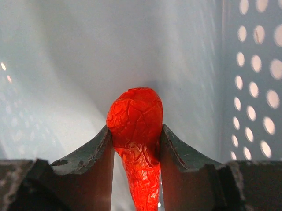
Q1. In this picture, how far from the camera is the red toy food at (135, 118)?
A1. Approx. 11.9 cm

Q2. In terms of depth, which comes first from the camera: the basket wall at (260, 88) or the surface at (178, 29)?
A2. The basket wall at (260, 88)

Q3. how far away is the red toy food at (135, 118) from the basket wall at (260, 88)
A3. Approx. 7.2 cm

